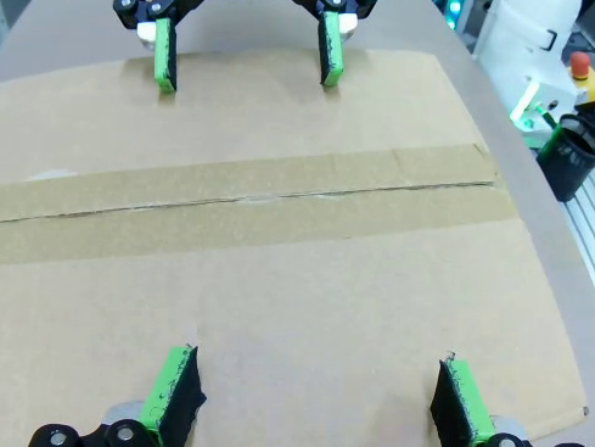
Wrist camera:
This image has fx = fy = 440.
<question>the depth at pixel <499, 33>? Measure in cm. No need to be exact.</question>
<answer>Approximately 54 centimeters.</answer>
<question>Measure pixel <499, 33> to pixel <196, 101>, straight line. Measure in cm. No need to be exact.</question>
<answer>roughly 50 centimeters</answer>
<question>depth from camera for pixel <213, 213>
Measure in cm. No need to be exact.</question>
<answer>That's 19 centimeters.</answer>
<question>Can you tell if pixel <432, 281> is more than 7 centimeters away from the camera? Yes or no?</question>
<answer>yes</answer>
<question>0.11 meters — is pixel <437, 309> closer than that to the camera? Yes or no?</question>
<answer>no</answer>
